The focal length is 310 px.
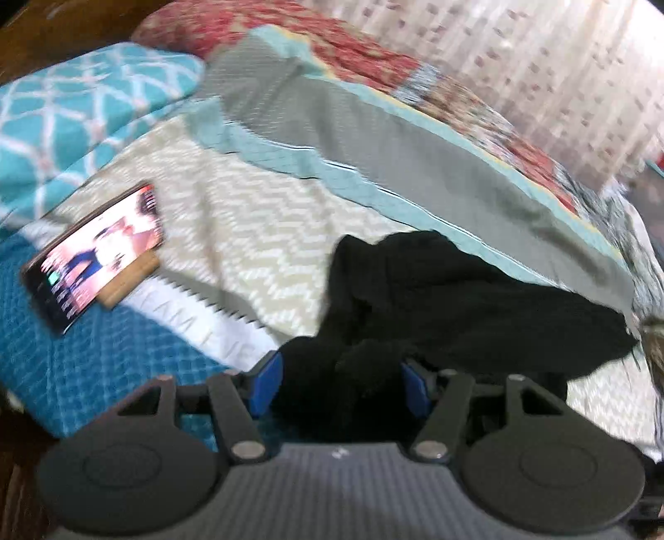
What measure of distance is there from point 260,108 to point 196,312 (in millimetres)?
450

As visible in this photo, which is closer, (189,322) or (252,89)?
(189,322)

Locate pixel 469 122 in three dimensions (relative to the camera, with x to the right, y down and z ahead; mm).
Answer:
(410, -517, 827)

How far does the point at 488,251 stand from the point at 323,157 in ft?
1.121

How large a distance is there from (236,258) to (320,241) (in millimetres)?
107

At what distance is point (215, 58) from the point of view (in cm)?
47.3

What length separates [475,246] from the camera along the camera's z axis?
1.690 feet

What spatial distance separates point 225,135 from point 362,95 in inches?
12.97

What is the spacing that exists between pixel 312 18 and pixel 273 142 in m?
0.653

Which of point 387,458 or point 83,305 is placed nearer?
point 387,458

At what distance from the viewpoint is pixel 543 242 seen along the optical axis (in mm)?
632

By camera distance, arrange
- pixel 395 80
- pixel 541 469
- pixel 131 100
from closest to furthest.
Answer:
pixel 541 469 < pixel 131 100 < pixel 395 80

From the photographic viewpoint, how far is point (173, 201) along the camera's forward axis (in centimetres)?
33.4

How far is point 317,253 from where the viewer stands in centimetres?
35.1

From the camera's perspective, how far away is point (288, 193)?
416 mm

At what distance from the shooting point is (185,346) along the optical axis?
223 millimetres

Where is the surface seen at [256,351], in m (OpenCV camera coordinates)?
(-0.068, 0.053, 0.242)

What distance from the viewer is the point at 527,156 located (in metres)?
0.890

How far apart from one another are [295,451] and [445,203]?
583mm

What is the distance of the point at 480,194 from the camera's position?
2.016 ft

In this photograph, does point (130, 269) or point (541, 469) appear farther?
point (130, 269)

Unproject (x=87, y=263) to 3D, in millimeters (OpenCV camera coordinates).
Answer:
(-217, -20, 201)

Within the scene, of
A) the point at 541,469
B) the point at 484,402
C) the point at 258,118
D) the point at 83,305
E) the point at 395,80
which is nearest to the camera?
the point at 541,469
